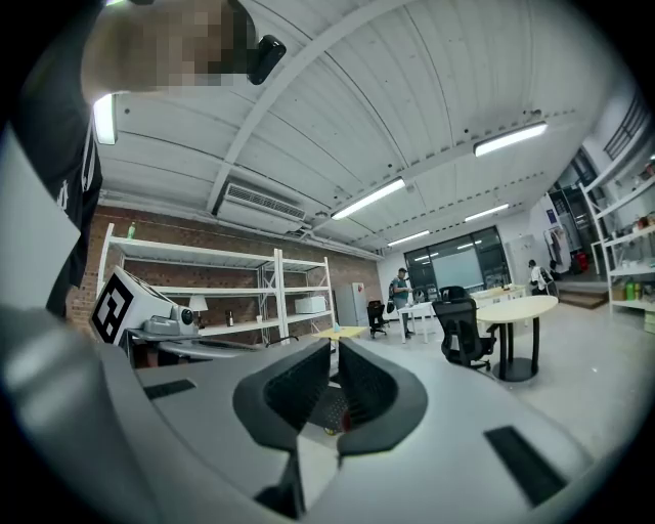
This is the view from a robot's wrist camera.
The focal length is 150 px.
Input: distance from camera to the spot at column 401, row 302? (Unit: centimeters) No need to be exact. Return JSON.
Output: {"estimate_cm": 378}
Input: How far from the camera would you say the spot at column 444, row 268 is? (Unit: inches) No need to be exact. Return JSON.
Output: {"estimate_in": 187}
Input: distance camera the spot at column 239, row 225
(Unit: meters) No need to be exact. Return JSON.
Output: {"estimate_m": 2.28}
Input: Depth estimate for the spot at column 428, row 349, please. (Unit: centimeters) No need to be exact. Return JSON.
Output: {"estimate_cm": 239}
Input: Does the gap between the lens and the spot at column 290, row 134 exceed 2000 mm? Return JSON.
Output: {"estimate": false}
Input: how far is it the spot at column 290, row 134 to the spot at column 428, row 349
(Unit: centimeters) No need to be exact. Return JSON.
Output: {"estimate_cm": 392}
